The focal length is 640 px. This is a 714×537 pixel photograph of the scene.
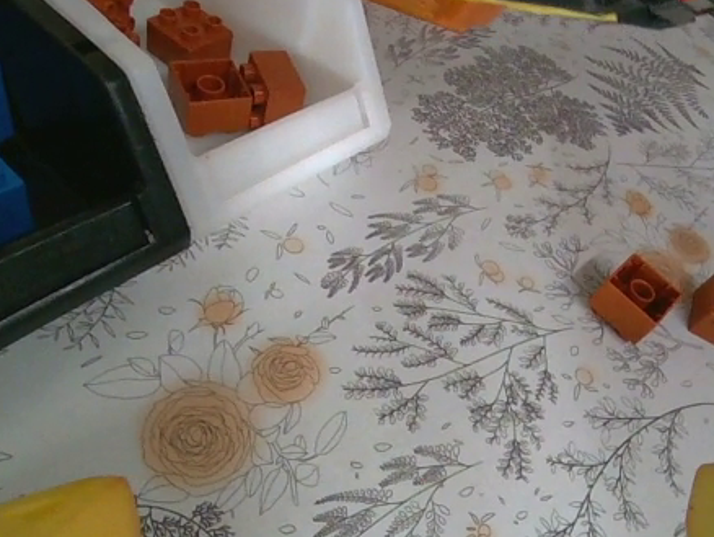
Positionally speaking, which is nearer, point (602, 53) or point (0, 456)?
point (0, 456)

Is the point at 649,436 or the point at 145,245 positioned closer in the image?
the point at 145,245

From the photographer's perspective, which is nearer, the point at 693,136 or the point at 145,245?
the point at 145,245

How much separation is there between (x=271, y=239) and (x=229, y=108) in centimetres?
7.0

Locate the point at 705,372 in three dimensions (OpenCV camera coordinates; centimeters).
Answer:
(17.7, 5.3, 31.0)

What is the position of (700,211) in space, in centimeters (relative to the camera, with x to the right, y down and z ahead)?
(22.0, -3.7, 39.2)

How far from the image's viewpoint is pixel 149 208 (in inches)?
9.22

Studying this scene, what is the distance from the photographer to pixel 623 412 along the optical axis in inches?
11.16

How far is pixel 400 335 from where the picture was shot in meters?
0.28

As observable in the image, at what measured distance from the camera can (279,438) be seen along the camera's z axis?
0.787 feet

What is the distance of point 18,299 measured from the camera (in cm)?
21.1

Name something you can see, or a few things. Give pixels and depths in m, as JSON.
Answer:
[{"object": "floral tablecloth", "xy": [444, 418], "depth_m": 0.261}]

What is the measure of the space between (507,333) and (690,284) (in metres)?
0.13

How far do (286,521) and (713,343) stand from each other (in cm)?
24.0

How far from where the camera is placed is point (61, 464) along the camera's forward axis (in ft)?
0.71

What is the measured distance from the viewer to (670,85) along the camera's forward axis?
48.1 centimetres

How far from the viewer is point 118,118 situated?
8.77 inches
